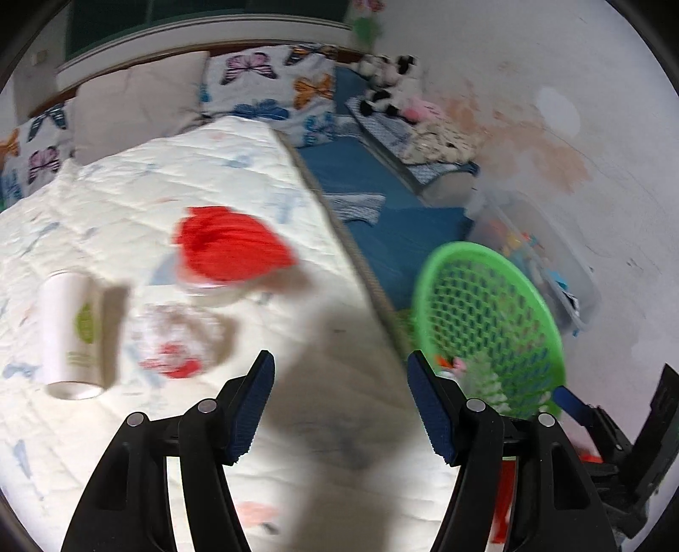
Input: Distance between the point at (452,239) and the point at (296,406) please
I need it in mm.
Output: 811 mm
Input: The point at (284,297): less than 90 mm from camera?
Output: no
Input: How far back from the lens is the point at (461,302), in mm?
Output: 395 mm
Input: Estimate the camera's range to the point at (452,239). I need it in mm.
Output: 820 mm
